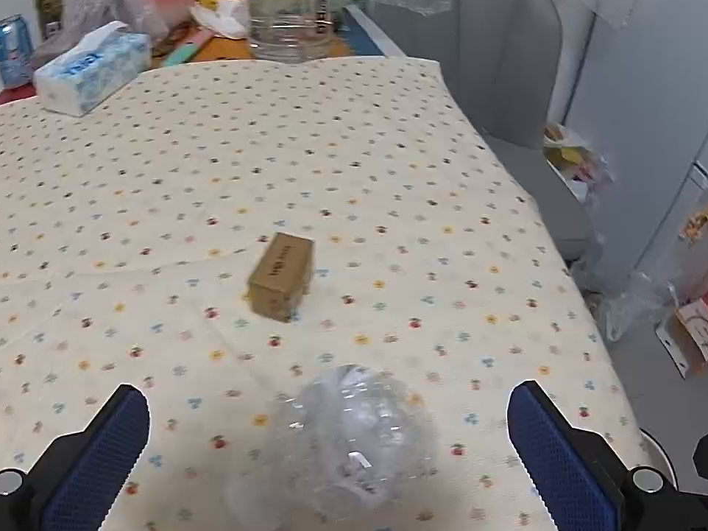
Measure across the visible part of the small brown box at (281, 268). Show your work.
Actual span ≈ 5.5 cm
Endpoints: (269, 318), (290, 234)
Span in pixels = √((290 − 269)² + (318 − 234)²) = 87 px
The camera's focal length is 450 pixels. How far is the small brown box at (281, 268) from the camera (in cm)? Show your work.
Depth = focal length × actual span / span in pixels = 450 × 5.5 / 87 = 28.4 cm
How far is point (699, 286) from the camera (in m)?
1.13
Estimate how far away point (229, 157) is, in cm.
40.6
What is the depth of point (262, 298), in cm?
27.2
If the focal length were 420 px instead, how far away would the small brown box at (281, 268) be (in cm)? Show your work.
Depth = focal length × actual span / span in pixels = 420 × 5.5 / 87 = 26.6 cm
